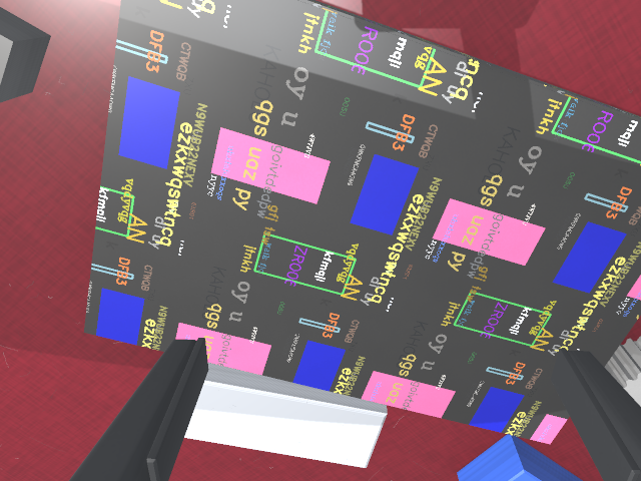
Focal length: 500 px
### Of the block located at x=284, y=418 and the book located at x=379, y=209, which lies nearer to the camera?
book

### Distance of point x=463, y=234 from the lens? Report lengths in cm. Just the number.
20.1

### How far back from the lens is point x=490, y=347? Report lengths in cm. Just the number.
22.6

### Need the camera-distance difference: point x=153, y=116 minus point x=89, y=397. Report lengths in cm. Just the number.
-9.8

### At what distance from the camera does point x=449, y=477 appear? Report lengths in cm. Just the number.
30.4

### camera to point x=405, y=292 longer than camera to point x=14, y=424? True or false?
false

